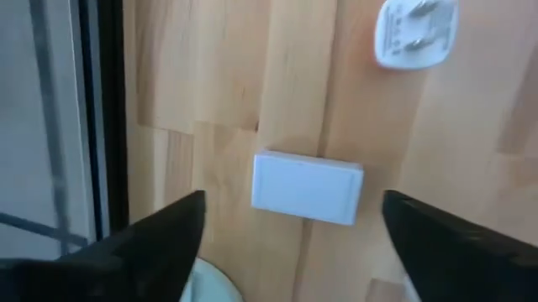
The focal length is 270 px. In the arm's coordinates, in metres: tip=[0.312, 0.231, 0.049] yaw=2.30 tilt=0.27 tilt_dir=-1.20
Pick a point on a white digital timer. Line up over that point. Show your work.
White digital timer: at (308, 189)
Where the gripper would land: (311, 164)
Error right in the picture ≈ -0.001 m
Error up in the picture ≈ -0.016 m
Picture right, in the arm's axes = (cos(yaw), sin(yaw)) = (cos(2.30), sin(2.30)) = (-0.666, 0.746)
Picture up, in the arm's axes = (-sin(yaw), cos(yaw)) = (-0.746, -0.666)
Move = error right × picture right + error up × picture up = -0.001 × (-0.666, 0.746) + (-0.016) × (-0.746, -0.666) = (0.013, 0.010) m
New position = tip + move = (0.312, 0.231) + (0.013, 0.010) = (0.325, 0.241) m
Distance to move = √(0.013² + 0.010²) = 0.016 m
Already lined up (within 0.02 m)? 0.016 < 0.02, so yes
